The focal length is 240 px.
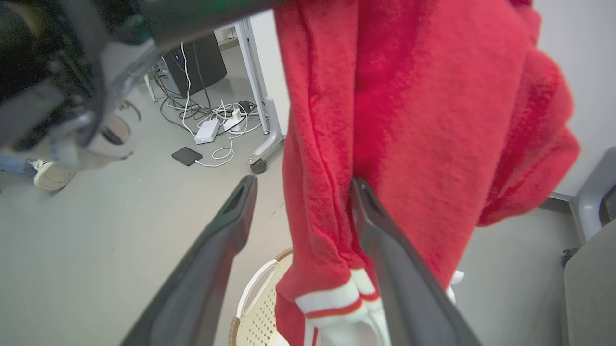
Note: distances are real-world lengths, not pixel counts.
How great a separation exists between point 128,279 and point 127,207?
35.8cm

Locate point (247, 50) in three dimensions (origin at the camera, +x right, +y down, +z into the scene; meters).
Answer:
(-0.246, -0.516, 0.993)

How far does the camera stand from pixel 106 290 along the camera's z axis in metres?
0.631

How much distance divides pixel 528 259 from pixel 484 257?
0.325ft

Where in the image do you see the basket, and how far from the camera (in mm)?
[260, 307], 429 mm

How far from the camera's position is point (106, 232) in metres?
0.806

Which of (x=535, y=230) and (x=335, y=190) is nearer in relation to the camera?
(x=335, y=190)

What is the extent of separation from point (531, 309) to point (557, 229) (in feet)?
0.850

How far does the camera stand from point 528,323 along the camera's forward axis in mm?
435

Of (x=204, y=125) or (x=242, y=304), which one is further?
(x=204, y=125)

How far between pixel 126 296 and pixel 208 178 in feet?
1.540

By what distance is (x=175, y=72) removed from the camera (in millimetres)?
1639

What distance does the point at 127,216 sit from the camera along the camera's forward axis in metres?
0.853

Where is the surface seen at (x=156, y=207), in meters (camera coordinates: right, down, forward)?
(-0.556, 0.135, 0.868)

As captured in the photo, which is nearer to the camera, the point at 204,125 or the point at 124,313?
the point at 124,313

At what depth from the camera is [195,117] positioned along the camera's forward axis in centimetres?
145.5

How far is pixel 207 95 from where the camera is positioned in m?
1.801

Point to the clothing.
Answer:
(423,120)

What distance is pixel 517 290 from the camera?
19.05 inches
